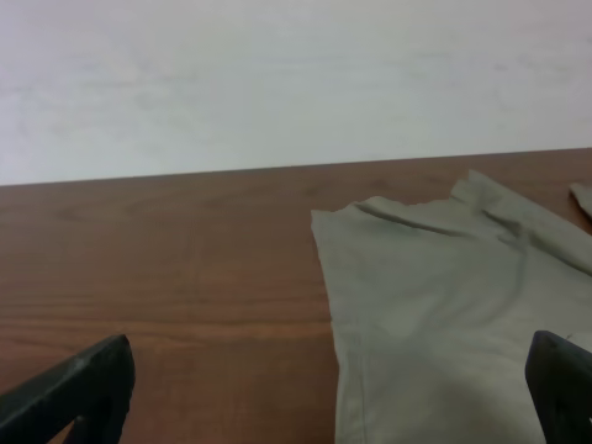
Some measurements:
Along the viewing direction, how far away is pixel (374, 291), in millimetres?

~353 mm

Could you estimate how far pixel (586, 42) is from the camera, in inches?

~20.7 in

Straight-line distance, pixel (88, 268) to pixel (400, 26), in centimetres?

~48.2 cm

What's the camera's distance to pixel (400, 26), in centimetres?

~52.4 cm

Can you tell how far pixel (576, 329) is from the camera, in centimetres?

~26.5 cm

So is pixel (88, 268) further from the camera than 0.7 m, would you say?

nope

